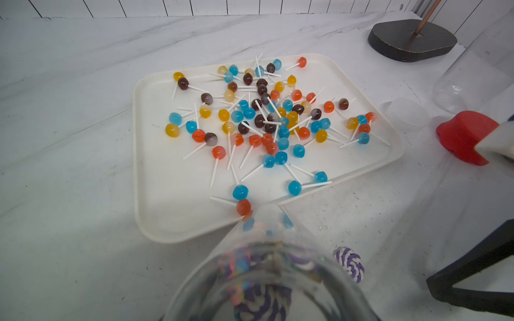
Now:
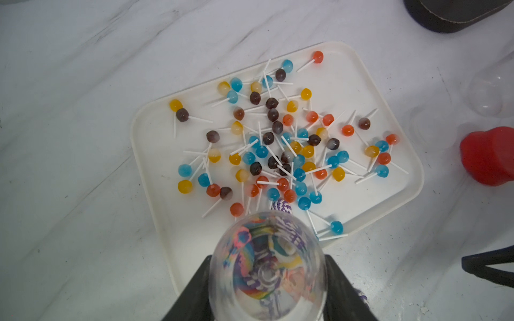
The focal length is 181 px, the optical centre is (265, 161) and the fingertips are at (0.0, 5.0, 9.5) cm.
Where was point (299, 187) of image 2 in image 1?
[282, 142]
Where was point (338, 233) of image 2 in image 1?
[322, 181]
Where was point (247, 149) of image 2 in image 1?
[236, 108]
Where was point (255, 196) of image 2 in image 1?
[239, 145]
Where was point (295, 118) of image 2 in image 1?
[282, 95]
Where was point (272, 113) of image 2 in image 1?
[261, 88]
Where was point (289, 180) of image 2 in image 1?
[273, 136]
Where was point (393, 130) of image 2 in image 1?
[371, 110]
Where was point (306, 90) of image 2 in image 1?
[291, 77]
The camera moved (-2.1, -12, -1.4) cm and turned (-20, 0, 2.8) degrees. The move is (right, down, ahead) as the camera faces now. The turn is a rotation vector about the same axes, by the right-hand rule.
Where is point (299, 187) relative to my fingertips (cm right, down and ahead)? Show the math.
In image 1: (282, 142)
Lens distortion: small
Corrected for the turn = (282, 142) rotated by (20, 0, -2.8) degrees = (281, 72)
Disparity in y = 72 - 187 = -115 px
Pixels from centre = 72 - 161 = -89 px
Depth = (focal length * move down - pixels from centre * move ahead) / disparity = (181 * (-12) - (-89) * (-1.4)) / (-115) = (-2172 - 124.6) / (-115) = -2296.6 / (-115) = 20.0 cm
Right of the camera ~ 3.7 cm
Down from the camera ~ 2.7 cm
Offset = (right, down, depth) - fingertips = (3.7, 2.7, 20.0) - (0.0, 5.0, 9.5) = (3.7, -2.3, 10.5) cm
Between the fingers? no
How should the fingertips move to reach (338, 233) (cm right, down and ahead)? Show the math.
In image 1: (322, 181)
Lens distortion: small
Corrected for the turn = (322, 181) rotated by (20, 0, -2.8) degrees = (323, 114)
Disparity in y = 114 - 233 = -119 px
Pixels from centre = 114 - 161 = -47 px
Depth = (focal length * move down - pixels from centre * move ahead) / disparity = (181 * (-12) - (-47) * (-1.4)) / (-119) = (-2172 - 65.8) / (-119) = -2237.8 / (-119) = 18.8 cm
Right of the camera ~ 7.5 cm
Down from the camera ~ 7.0 cm
Offset = (right, down, depth) - fingertips = (7.5, 7.0, 18.8) - (0.0, 5.0, 9.5) = (7.5, 2.0, 9.3) cm
Between the fingers? no
